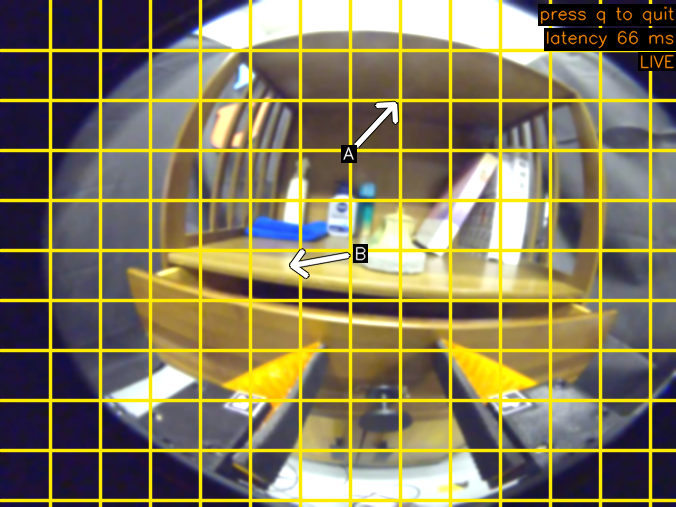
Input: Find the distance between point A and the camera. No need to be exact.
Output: ~0.40 m
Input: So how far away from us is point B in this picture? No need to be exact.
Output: ~0.23 m
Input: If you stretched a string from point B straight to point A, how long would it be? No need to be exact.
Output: ~0.47 m
